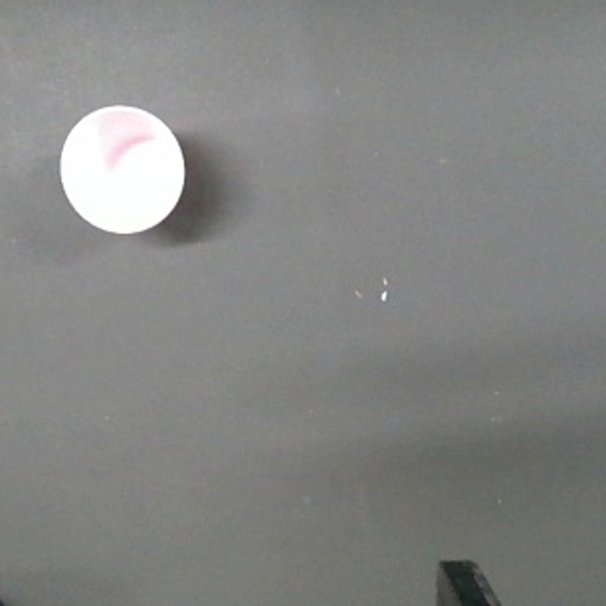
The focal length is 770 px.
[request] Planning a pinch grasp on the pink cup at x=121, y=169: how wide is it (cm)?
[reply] 7.7 cm
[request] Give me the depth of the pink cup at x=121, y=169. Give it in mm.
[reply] 510 mm
